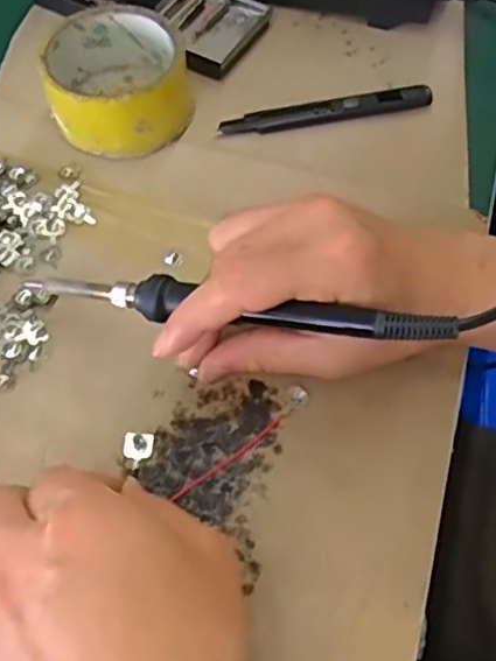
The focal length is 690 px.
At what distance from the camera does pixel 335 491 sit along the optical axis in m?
0.33

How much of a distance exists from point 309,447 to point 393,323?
8.3cm

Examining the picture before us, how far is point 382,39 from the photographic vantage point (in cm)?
46.9

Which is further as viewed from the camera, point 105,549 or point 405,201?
point 405,201

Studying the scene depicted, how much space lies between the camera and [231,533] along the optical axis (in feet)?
1.05

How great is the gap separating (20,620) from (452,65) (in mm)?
404

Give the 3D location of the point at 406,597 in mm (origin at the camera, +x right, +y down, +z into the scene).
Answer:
(68, 114, 306)

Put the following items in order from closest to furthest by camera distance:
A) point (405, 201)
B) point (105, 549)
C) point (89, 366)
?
point (105, 549) < point (89, 366) < point (405, 201)

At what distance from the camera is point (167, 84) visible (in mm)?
395

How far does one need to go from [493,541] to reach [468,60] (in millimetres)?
331

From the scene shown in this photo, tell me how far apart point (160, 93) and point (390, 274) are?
18.6 cm

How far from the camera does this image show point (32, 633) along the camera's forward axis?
233mm

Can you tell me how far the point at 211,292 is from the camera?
0.963ft

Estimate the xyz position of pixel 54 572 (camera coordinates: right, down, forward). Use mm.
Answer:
(-61, 76, 233)

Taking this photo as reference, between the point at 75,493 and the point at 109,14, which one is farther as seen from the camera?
the point at 109,14

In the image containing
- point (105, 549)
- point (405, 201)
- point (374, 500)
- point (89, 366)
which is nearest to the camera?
point (105, 549)

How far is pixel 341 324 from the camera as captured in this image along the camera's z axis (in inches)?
11.46

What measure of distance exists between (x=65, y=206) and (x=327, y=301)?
183 millimetres

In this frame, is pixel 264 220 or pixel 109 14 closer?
pixel 264 220

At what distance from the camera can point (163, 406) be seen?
348 millimetres

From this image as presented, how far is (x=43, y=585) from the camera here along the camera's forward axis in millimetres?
233

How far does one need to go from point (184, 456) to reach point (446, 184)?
223 millimetres

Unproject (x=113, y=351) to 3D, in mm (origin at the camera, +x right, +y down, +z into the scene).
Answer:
(-69, 10, 364)
